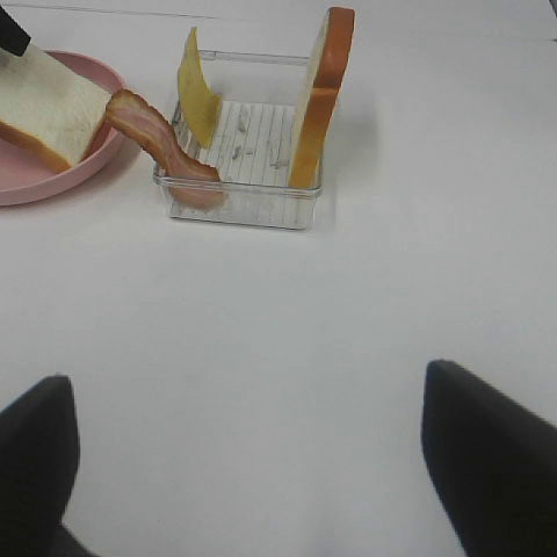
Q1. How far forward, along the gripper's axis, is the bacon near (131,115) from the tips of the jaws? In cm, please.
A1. ~35.6 centimeters

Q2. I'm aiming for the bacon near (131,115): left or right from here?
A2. Left

